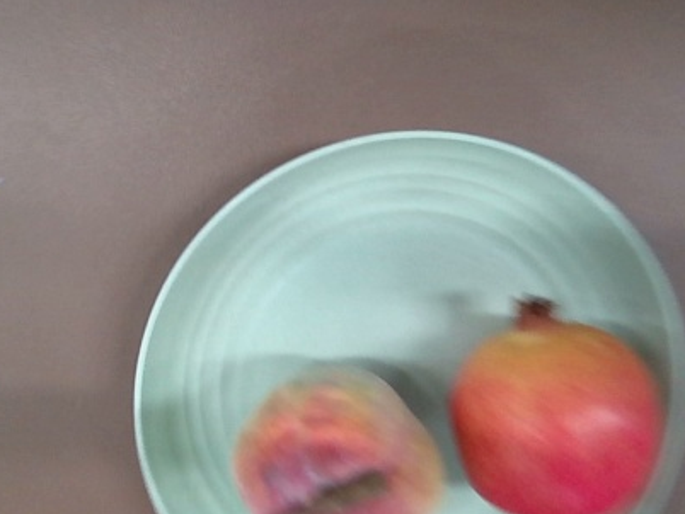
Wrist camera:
Report the depth value at the pale green plate at (299, 274). [inches] Reply in plain English.
Answer: Estimated at 10.9 in.
Given 3.8 in, is the red-yellow fruit at (556, 419) nearer the camera than that?
Answer: no
Which has the larger depth value, the point at (418, 24) or the orange-pink peach at (339, 470)? Reply in plain English.
Answer: It's the point at (418, 24).
